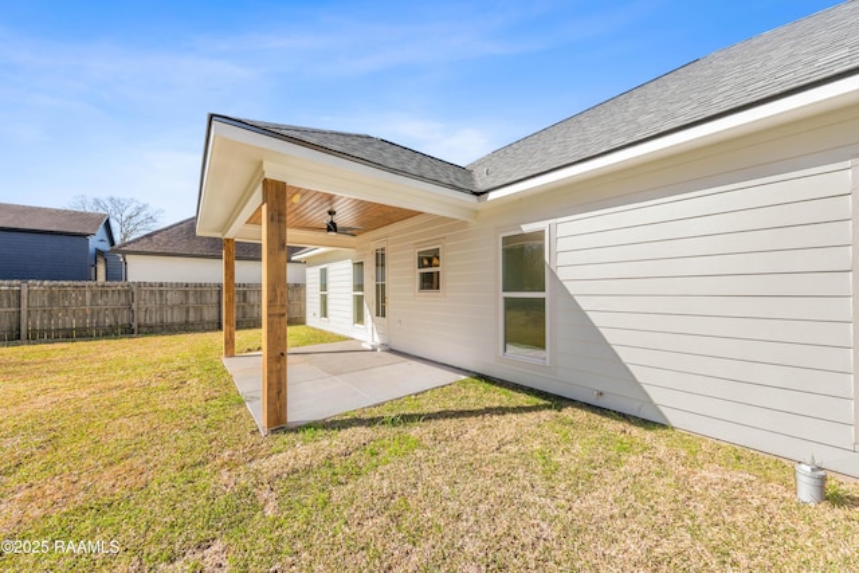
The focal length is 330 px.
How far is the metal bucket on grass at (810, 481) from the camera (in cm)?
217.0
